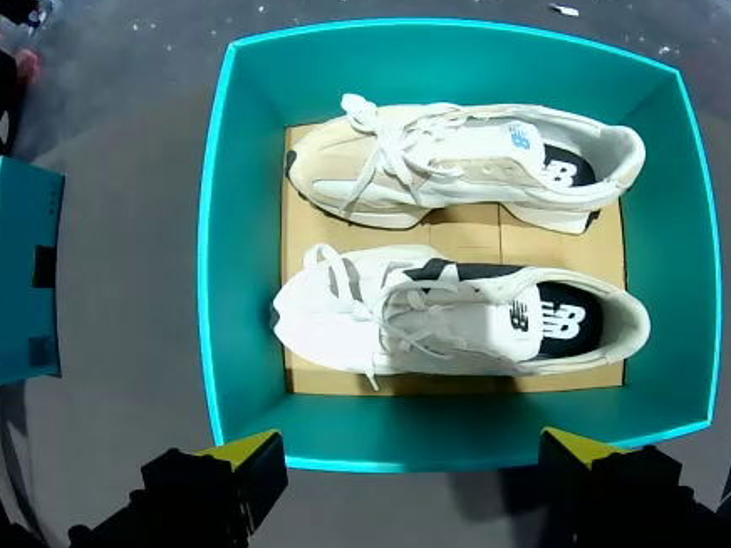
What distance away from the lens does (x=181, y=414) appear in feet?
1.15

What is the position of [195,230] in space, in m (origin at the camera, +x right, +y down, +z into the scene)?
(-0.188, -0.051, 0.360)

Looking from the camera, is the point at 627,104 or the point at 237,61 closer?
the point at 237,61

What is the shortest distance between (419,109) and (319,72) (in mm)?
95

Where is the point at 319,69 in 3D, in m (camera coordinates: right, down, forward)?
(-0.042, -0.168, 0.257)

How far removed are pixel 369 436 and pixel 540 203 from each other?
0.703ft

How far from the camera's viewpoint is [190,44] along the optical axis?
0.39 metres

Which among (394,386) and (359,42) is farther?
(394,386)

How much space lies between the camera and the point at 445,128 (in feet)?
0.79

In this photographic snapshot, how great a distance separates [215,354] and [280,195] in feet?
0.61

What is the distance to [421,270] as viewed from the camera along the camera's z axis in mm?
258

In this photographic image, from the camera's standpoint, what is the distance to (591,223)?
307 mm

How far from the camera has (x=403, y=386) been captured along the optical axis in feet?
1.04

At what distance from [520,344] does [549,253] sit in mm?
137

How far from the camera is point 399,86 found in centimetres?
28.1

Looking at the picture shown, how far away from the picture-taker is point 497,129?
241mm

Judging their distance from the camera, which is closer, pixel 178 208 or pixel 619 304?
pixel 619 304

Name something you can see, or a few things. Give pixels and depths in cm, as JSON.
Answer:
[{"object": "cream shoe", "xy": [463, 171], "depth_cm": 22.7}, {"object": "white shoe", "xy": [456, 317], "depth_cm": 23.1}]
